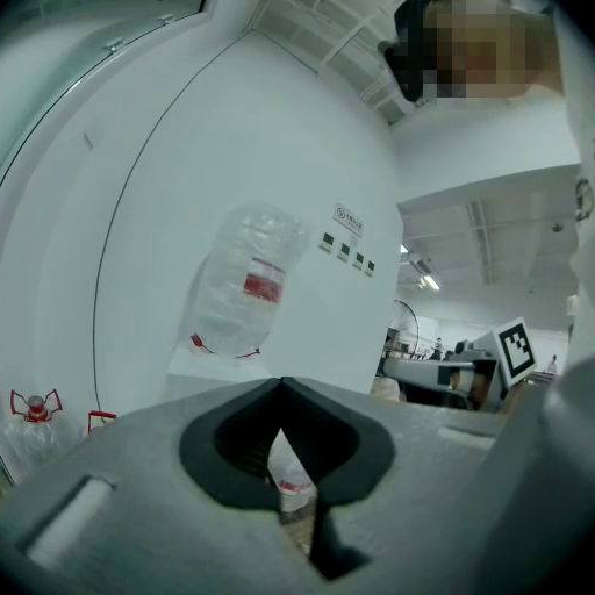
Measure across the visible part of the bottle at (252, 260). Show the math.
Real size ≈ 45.3 cm
Opposite edges: (211, 352), (277, 206)
Size in pixels = √((277 - 211)² + (352 - 206)²) = 160 px
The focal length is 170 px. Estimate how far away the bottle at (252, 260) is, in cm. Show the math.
Depth = focal length · real size / size in pixels = 170 · 45.3 / 160 = 48.1 cm
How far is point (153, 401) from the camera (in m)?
0.534
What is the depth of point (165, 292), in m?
0.558
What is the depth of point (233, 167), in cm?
63.6
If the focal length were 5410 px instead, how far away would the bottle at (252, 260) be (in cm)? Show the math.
Depth = focal length · real size / size in pixels = 5410 · 45.3 / 160 = 1531.7 cm
